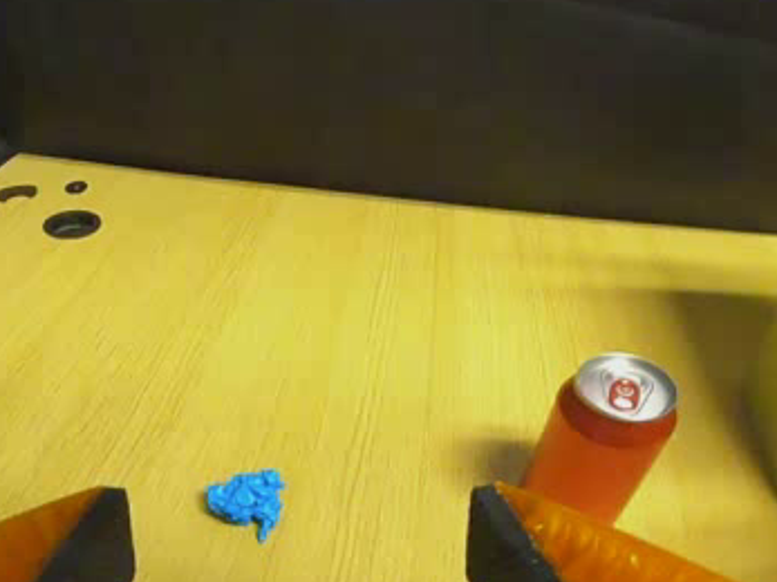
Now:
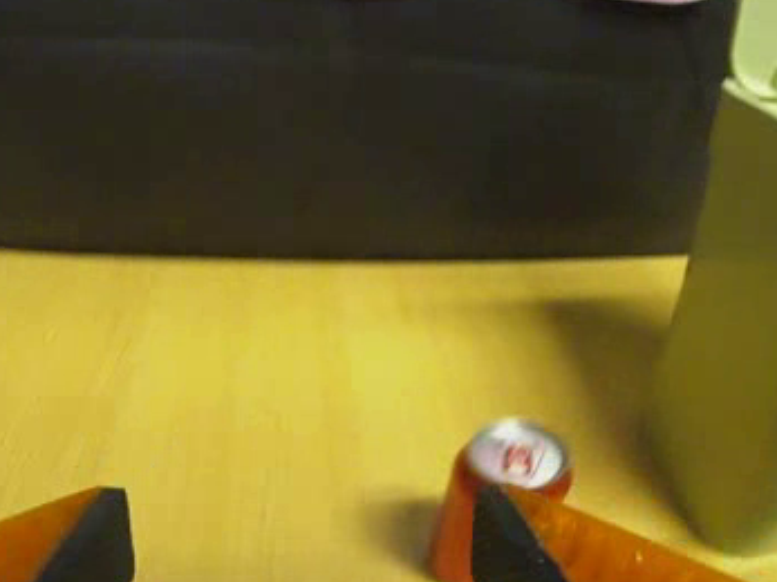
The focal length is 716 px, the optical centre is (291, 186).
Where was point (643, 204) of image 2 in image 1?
[766, 170]
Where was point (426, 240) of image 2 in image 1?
[549, 189]
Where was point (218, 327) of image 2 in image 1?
[331, 256]
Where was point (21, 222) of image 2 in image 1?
[147, 139]
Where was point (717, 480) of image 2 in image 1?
out of view
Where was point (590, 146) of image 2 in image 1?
[720, 107]
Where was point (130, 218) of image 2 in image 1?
[256, 142]
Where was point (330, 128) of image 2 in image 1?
[464, 64]
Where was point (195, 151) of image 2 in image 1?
[328, 77]
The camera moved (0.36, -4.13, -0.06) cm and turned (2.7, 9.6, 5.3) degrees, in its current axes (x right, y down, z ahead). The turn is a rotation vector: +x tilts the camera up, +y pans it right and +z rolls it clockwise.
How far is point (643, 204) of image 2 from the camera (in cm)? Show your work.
In image 1: (766, 170)
Lens distortion: too large to triangulate
Estimated depth: about 65.6 cm
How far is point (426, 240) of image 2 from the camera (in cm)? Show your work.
In image 1: (549, 189)
Lens distortion: too large to triangulate
Estimated depth: about 68.0 cm
